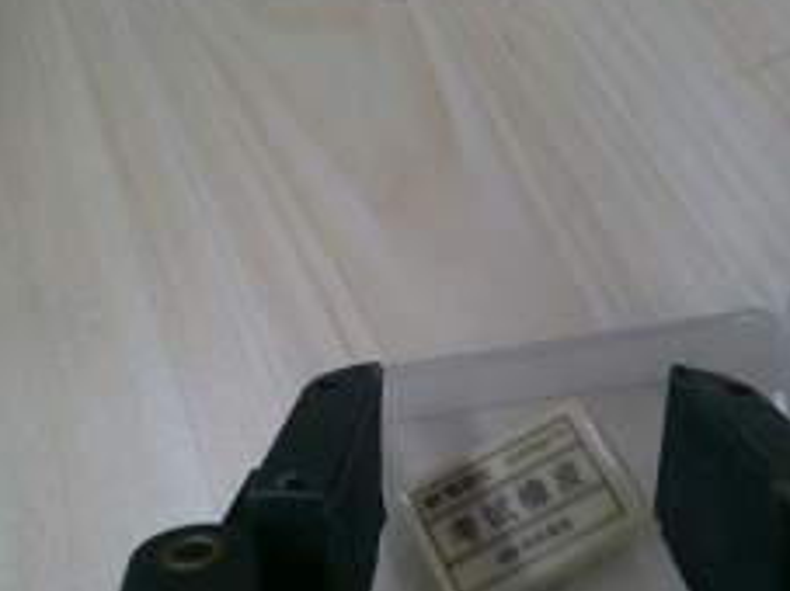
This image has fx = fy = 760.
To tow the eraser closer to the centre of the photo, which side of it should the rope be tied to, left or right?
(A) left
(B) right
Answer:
A
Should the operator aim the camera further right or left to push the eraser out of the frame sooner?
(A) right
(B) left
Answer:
B
